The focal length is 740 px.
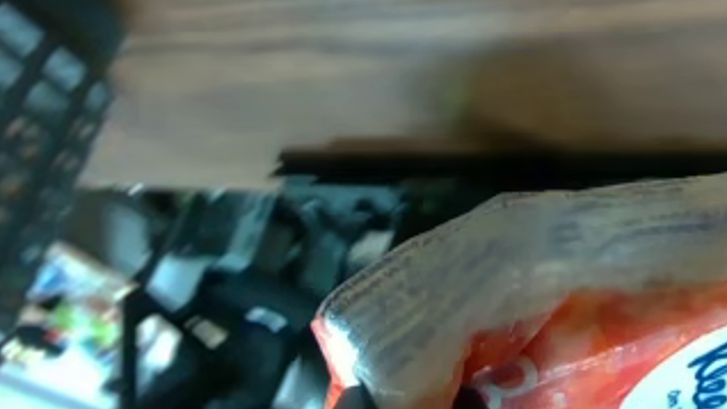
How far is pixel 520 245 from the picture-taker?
9.5 cm

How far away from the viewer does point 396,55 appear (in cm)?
38.2

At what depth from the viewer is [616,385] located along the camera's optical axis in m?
0.10

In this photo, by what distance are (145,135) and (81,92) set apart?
192 millimetres

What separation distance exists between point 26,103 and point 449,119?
0.23 metres

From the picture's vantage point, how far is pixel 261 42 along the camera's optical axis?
0.42 metres

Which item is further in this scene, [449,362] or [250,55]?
[250,55]

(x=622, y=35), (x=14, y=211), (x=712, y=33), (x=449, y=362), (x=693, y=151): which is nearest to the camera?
(x=449, y=362)

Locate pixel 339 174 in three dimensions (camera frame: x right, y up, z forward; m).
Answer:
(-0.015, 0.021, 0.518)

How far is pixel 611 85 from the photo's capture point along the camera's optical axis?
1.112 feet

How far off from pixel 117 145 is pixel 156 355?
1.104 feet

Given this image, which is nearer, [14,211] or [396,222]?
[14,211]

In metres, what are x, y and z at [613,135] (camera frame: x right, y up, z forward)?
(0.131, 0.036, 0.377)

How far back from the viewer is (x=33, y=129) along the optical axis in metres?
0.40

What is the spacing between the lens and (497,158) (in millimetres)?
444

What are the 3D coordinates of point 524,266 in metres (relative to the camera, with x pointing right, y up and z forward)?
(0.020, -0.008, 0.093)

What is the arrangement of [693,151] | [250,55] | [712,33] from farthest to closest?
[250,55], [693,151], [712,33]

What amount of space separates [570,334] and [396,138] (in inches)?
14.89

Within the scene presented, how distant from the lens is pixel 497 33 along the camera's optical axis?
0.33 meters

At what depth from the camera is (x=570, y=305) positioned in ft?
0.31

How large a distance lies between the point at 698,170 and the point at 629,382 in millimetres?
310

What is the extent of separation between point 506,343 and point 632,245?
2.2 cm

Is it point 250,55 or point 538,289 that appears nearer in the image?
point 538,289
